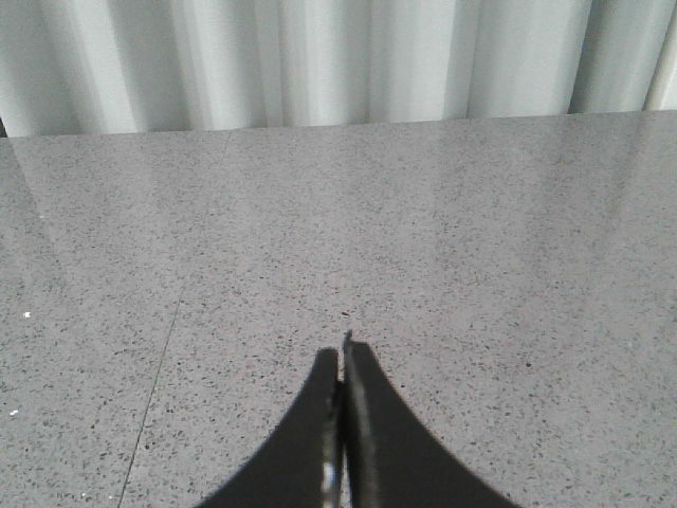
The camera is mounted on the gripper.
quick q: the spot at (406, 428) under 4 centimetres from the cam? (Y/N)
N
Verify: the spot at (399, 134) has smaller depth from the camera than the spot at (537, 224). (Y/N)
N
Distance of the spot at (608, 451) relative to the spot at (37, 25)? Reply in plain English.
That's roughly 70.6 centimetres.
Camera distance of the spot at (608, 451)? Reply in plain English.
The depth is 28.6 centimetres.
Between the spot at (472, 148) and the spot at (57, 433), which is further from where the shot was taken? Reply in plain English.
It's the spot at (472, 148).
please estimate depth for the spot at (37, 25)
Reply in plain English.
Somewhere near 62.1 centimetres.
Please determine how far apart the spot at (472, 148) and the spot at (57, 433) are. Reply in plain English.
~49.2 centimetres
